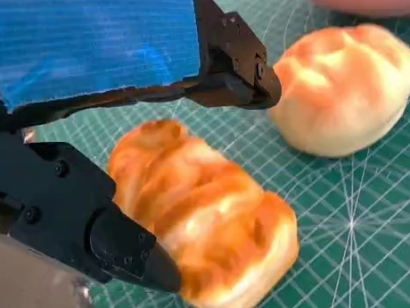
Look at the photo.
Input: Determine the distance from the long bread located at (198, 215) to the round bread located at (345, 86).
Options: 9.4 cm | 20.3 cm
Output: 9.4 cm
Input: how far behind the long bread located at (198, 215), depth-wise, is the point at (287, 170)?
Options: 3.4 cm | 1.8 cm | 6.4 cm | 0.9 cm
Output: 6.4 cm
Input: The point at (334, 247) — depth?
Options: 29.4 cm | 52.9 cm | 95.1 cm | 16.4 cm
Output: 16.4 cm
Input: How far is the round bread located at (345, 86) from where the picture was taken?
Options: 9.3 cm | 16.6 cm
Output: 16.6 cm
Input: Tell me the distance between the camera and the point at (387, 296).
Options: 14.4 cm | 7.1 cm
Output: 14.4 cm
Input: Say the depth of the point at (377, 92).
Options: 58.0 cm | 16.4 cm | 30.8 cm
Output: 16.4 cm
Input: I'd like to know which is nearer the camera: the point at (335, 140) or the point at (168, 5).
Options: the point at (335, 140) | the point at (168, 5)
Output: the point at (168, 5)
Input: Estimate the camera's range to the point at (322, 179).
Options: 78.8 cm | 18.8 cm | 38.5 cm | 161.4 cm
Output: 18.8 cm
